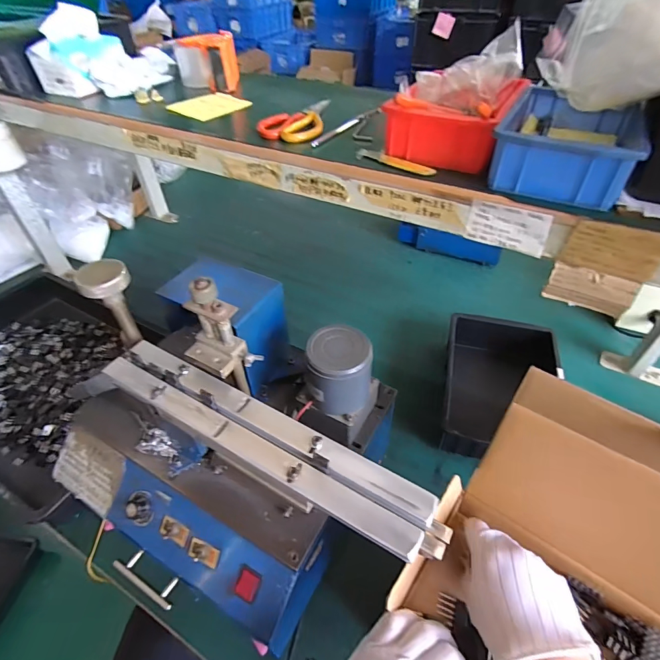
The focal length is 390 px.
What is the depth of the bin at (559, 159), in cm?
43.6
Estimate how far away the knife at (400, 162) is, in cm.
47.4
